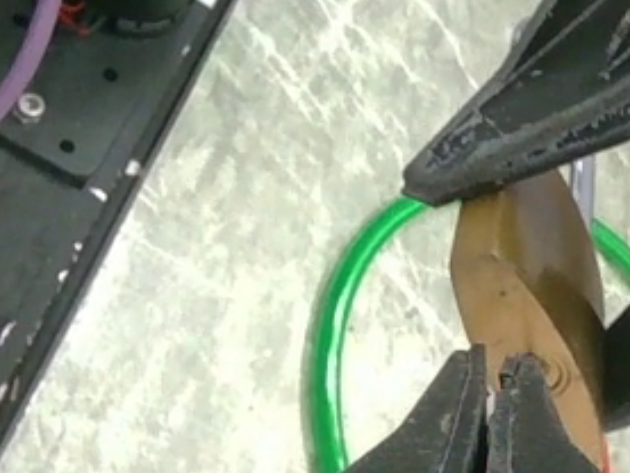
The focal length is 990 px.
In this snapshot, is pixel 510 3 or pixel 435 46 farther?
pixel 510 3

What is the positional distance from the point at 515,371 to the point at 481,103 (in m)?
0.064

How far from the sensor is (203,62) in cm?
49.3

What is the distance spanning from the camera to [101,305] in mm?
433

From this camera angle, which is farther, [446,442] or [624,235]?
[624,235]

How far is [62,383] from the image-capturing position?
1.363 ft

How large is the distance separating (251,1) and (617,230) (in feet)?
0.855

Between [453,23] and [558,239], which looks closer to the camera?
[558,239]

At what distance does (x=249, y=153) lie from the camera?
0.490 meters

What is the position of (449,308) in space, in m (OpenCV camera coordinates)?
(0.071, 0.038, 0.517)

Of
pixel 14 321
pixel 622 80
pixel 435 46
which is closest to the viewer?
pixel 622 80

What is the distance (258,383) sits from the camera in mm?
454

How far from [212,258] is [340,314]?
0.212 ft

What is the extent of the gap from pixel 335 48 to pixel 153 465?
235 millimetres

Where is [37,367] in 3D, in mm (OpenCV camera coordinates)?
(-104, 51, 413)

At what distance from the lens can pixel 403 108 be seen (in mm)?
544

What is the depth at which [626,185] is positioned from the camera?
2.024 ft

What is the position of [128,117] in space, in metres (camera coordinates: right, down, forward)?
(-0.078, -0.052, 0.456)

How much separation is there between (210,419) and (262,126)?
0.145 metres

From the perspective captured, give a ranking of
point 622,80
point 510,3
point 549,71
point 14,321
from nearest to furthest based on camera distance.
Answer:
1. point 622,80
2. point 549,71
3. point 14,321
4. point 510,3

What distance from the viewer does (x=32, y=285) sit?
1.383 ft

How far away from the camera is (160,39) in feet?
1.551

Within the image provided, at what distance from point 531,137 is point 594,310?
0.046 m
